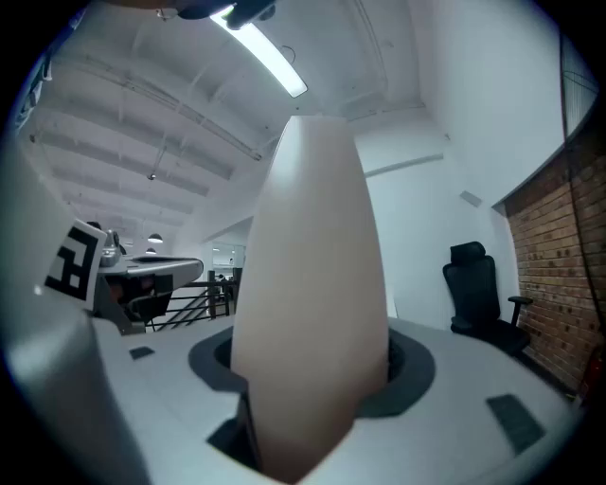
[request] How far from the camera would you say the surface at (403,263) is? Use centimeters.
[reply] about 124.5cm
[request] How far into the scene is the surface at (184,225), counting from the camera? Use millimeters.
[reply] about 5249mm
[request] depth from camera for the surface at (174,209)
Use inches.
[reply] about 171.0in
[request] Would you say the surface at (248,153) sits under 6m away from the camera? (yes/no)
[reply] yes
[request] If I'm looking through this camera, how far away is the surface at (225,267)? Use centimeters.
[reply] about 538.2cm
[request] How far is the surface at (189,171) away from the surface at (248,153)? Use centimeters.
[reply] about 232.2cm
